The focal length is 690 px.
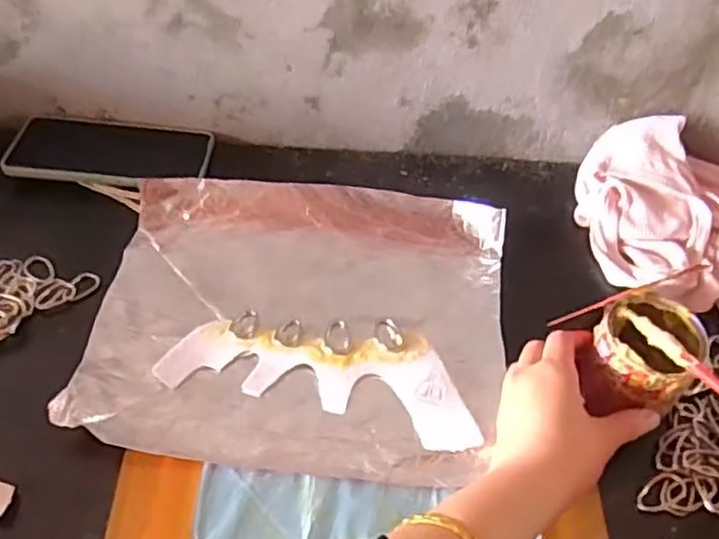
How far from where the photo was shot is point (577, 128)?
62.2cm

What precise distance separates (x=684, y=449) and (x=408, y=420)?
0.182 m

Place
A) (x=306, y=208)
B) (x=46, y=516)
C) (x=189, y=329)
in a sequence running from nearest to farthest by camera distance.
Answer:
(x=46, y=516) < (x=189, y=329) < (x=306, y=208)

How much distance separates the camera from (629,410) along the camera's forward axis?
0.441 m

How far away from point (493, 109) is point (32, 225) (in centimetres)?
41.3

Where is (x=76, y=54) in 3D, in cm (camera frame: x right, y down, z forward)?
(-23.6, -17.9, 58.3)

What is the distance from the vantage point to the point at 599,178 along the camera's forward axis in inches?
23.06

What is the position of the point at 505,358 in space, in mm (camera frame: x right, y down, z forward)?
(104, 64, 491)

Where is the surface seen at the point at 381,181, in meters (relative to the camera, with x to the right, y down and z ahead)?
(0.019, -0.079, 0.614)

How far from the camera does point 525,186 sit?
0.613m

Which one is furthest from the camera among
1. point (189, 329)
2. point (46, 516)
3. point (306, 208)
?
point (306, 208)

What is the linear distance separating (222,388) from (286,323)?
6.8 centimetres

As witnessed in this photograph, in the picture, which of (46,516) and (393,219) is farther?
(393,219)

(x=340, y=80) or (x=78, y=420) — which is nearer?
(x=78, y=420)

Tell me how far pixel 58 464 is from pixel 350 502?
0.185 meters

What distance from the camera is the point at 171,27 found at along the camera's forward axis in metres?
0.567

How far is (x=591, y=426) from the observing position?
40.7 cm

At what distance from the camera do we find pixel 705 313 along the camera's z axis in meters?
0.530

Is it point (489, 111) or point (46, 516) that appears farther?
point (489, 111)

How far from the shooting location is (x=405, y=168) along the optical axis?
63.0 cm

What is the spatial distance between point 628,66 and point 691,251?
16.2 cm

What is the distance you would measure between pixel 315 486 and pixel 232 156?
33.2cm

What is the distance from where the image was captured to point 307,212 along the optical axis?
1.848ft
